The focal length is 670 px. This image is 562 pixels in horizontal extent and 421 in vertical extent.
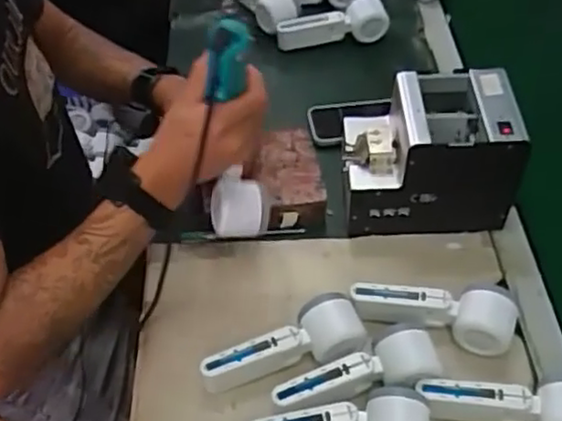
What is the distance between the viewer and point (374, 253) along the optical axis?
0.781 metres

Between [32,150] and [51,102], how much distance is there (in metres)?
0.106

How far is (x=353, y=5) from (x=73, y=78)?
41.6 cm

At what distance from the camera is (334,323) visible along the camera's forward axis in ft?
2.180

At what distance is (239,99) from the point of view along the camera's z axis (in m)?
0.595

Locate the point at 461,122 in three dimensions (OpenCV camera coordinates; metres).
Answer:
(0.194, -0.094, 0.738)

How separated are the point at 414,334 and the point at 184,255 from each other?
0.917 ft

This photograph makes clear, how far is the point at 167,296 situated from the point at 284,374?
6.33 inches

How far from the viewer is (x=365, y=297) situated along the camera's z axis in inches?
27.60

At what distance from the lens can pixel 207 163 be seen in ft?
2.124

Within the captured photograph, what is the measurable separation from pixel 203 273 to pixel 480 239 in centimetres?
32.1

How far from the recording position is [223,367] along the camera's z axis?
643 mm

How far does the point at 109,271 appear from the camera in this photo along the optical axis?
62.9cm

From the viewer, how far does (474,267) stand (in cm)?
76.5

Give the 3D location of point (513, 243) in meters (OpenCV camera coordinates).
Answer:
(0.262, 0.038, 0.775)

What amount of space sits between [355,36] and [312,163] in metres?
0.283

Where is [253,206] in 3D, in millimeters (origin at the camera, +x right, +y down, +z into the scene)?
(-31, -3, 729)

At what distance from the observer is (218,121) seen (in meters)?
0.599
